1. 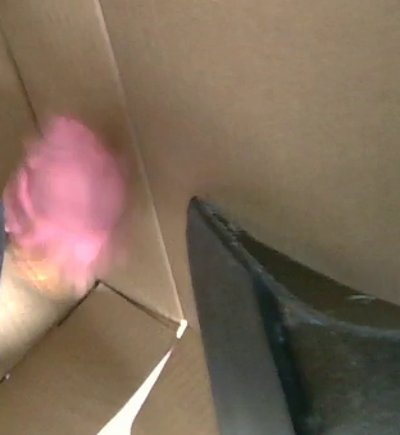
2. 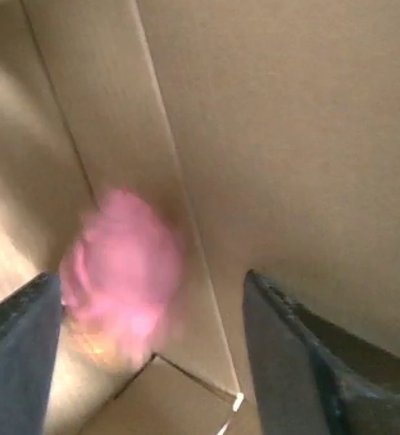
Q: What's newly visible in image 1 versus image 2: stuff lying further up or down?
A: down
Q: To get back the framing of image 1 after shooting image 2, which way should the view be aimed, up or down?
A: down
